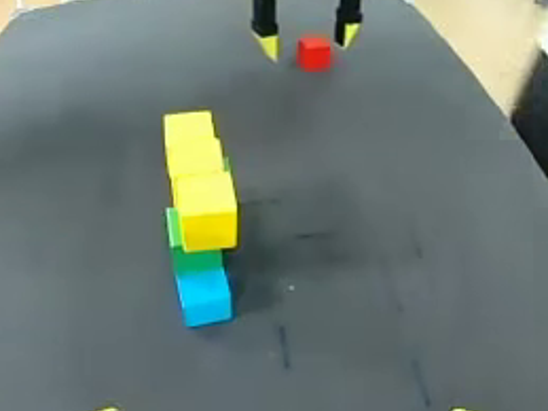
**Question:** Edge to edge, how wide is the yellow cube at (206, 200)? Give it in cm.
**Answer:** 2.9

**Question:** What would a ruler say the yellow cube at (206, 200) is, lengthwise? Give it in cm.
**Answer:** 4.2

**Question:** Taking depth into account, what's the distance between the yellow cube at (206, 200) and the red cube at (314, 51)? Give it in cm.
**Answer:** 32.0

